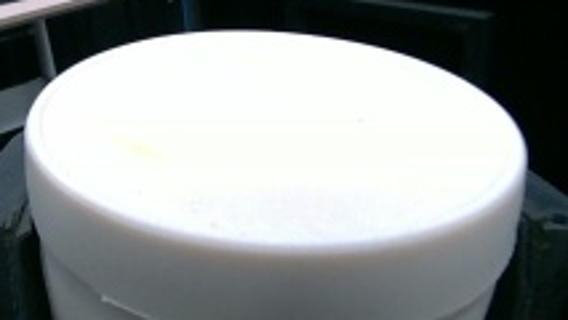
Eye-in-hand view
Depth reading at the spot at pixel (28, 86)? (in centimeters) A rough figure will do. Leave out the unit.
185
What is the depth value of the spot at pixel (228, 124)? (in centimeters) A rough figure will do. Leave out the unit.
7
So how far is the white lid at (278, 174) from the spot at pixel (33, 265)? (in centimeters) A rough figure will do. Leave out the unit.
4
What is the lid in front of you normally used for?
Closing a container
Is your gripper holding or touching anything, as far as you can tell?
I can't tell for certain, because a large round object fills the view and hides any point where the dark parts on either side might touch it.
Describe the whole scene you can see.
A white, round container with a wide lid fills most of the view, its top so brightly lit that it looks washed out, with a faint yellowish mark on the left. Dark parts show at both sides of it. The background is mostly black, with a pale, blurry structure at the upper left.
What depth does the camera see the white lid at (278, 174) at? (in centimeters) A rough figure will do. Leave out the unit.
6
